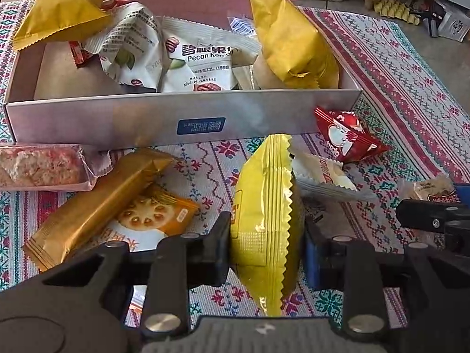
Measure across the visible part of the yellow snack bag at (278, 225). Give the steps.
True span ≈ 2.6 cm
Edges: (232, 221), (304, 228)
Span in pixels = √((304 − 232)² + (228 − 221)²) = 72 px
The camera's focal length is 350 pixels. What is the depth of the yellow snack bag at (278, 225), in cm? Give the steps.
Distance = focal length × true span ÷ span in pixels = 350 × 2.6 ÷ 72 = 12.6 cm
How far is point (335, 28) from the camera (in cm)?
44.6
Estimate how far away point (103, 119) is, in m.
0.192
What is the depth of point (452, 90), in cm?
131.2
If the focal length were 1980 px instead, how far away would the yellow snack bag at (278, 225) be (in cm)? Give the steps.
Distance = focal length × true span ÷ span in pixels = 1980 × 2.6 ÷ 72 = 71.5 cm
